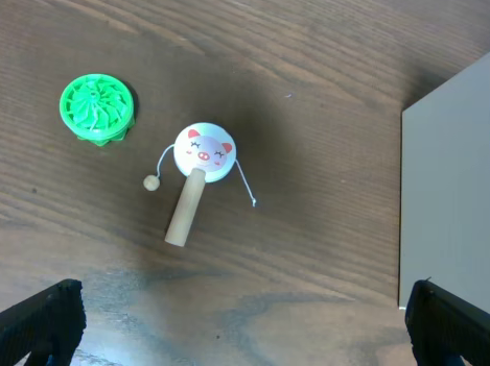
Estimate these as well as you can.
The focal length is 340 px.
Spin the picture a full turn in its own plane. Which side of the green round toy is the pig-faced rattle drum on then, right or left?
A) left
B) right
B
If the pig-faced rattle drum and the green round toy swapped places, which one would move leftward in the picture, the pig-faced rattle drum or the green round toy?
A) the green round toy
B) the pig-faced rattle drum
B
